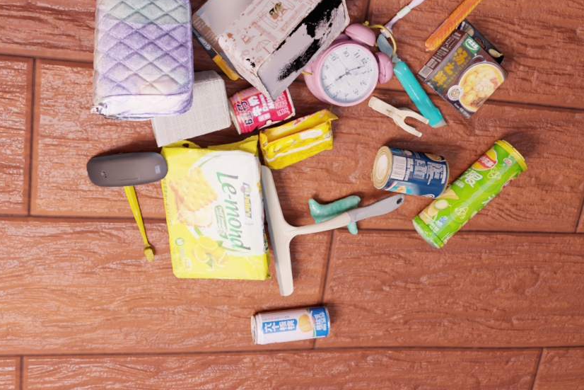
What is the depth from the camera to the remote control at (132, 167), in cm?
98.7
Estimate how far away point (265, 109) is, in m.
0.982
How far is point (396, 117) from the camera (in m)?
1.059
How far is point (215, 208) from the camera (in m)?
0.993
